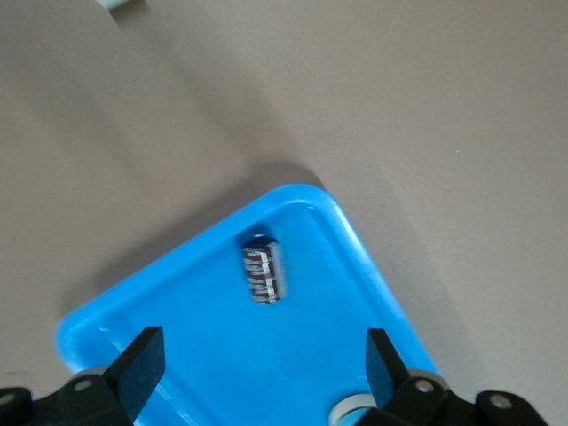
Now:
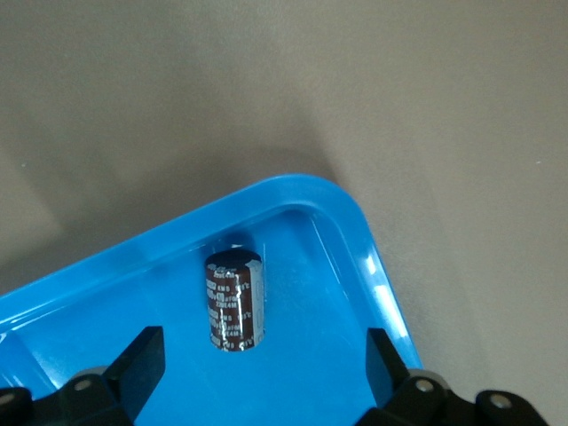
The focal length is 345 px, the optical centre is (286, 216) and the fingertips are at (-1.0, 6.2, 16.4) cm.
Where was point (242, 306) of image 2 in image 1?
[268, 273]
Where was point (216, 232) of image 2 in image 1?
[244, 228]
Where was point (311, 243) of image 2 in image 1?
[310, 226]
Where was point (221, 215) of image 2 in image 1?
[248, 216]
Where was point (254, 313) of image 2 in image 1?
[277, 277]
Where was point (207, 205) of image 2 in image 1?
[238, 211]
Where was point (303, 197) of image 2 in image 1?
[299, 198]
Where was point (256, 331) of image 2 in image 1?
[280, 289]
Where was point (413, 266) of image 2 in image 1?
[383, 234]
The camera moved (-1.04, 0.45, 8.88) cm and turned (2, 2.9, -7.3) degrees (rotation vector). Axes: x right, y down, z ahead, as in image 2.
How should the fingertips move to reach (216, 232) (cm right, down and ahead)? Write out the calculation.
Same point in image 1: (244, 228)
Lens distortion: small, but there's too little parallax to triangulate reliably
Depth by eye ≈ 15.7 cm
Right of the camera = (x - centre x) × depth / focal length = (216 - 286) × 15.7 / 345 = -3.2 cm
Down from the camera = (y - centre y) × depth / focal length = (232 - 216) × 15.7 / 345 = 0.7 cm
From the fingertips = (right, down, depth) - fingertips = (-3.2, 0.7, 15.7) - (-1.0, 6.2, 16.4) = (-2.2, -5.5, -0.7) cm
Between the fingers? no
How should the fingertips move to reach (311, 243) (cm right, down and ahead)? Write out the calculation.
Same point in image 1: (310, 226)
Lens distortion: small
Without the rotation = (310, 226) rotated by (-2, -2.9, 7.3) degrees = (290, 240)
Shift in x = 290 - 311 = -21 px
Pixels from centre = 290 - 286 = 4 px
Depth = (focal length × move right - pixels from centre × move ahead) / shift = (345 × (-1.04) - 4 × 8.88) / (-21) = (-358.8 - 35.52) / (-21) = -394.32 / (-21) = 18.8 cm
Right of the camera = (x - centre x) × depth / focal length = (311 - 286) × 18.8 / 345 = 1.4 cm
Down from the camera = (y - centre y) × depth / focal length = (243 - 216) × 18.8 / 345 = 1.5 cm
From the fingertips = (right, down, depth) - fingertips = (1.4, 1.5, 18.8) - (-1.0, 6.2, 16.4) = (2.4, -4.7, 2.4) cm
Between the fingers? no
